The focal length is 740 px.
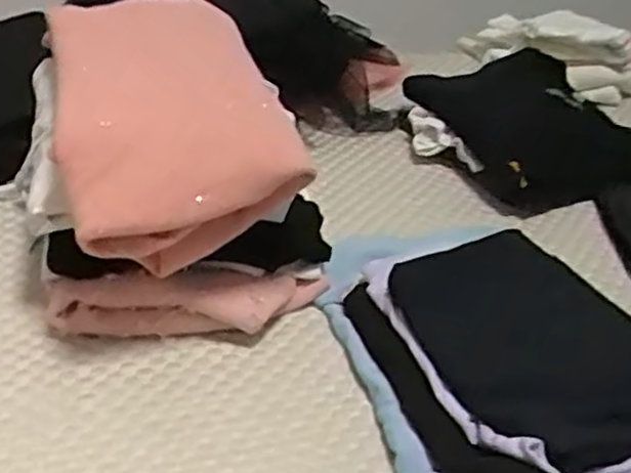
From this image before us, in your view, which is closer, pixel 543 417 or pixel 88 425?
pixel 543 417

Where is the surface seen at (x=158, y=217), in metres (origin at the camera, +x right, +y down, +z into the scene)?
(-0.128, -0.015, 0.603)

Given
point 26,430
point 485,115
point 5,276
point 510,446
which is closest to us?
point 510,446

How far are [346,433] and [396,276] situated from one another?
149 mm

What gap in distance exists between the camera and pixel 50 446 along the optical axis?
0.589 meters

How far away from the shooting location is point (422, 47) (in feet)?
4.050

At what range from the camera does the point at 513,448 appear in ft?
1.736

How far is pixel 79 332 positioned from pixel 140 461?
0.519ft

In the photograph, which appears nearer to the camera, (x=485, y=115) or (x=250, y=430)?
(x=250, y=430)

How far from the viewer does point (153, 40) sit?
2.630 feet

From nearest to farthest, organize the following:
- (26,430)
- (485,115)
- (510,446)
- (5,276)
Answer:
(510,446)
(26,430)
(5,276)
(485,115)

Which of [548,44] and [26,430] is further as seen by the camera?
[548,44]

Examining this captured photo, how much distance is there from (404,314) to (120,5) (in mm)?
476

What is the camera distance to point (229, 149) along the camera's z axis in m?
0.607

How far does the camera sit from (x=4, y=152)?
0.842 metres

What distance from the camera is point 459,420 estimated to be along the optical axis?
586mm

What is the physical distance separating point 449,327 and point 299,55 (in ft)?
1.885

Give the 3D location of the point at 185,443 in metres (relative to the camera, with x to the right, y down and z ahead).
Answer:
(-0.105, 0.168, 0.600)

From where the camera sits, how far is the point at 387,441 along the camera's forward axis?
0.617 m

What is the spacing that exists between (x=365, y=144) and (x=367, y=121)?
0.188 feet

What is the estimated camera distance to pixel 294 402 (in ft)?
2.106

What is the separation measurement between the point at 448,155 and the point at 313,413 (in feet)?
1.502

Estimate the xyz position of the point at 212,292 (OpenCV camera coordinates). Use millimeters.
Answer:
(-95, 52, 687)
